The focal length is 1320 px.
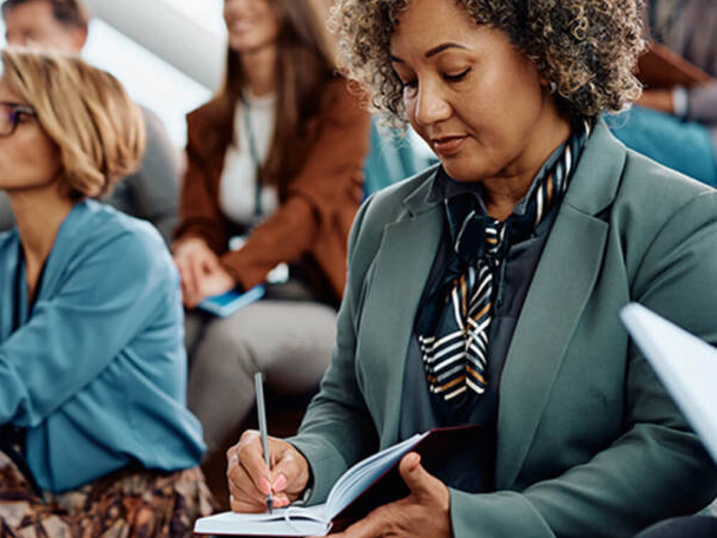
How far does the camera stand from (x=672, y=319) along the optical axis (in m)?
1.34

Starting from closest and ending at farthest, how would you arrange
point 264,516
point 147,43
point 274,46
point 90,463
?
1. point 264,516
2. point 90,463
3. point 274,46
4. point 147,43

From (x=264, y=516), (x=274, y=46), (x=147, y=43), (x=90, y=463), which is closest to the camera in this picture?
(x=264, y=516)

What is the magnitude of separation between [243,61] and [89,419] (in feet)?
3.64

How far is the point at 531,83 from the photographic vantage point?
4.88 ft

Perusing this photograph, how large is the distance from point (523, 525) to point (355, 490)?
169mm

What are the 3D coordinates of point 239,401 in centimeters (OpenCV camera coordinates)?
(-24, 27, 267)

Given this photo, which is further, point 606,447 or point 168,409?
point 168,409

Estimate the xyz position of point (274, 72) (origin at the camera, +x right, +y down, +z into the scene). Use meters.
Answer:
(-0.19, -0.44, 2.92)

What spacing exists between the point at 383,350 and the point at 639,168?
343 millimetres

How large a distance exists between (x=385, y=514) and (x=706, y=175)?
1.72 metres

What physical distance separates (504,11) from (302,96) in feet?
4.82

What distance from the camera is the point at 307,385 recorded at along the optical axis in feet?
9.07

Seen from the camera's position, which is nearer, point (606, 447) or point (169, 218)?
point (606, 447)

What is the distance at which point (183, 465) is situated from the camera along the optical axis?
2.21 meters

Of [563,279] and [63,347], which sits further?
[63,347]

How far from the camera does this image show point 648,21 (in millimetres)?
3135

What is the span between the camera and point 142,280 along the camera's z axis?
2.23 meters

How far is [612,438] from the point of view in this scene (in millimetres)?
1391

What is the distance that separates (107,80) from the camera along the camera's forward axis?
2387 mm

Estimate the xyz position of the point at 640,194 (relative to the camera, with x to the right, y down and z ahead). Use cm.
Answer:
(30, -8, 141)

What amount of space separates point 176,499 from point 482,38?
3.44 ft

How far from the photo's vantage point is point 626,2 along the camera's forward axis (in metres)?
1.54
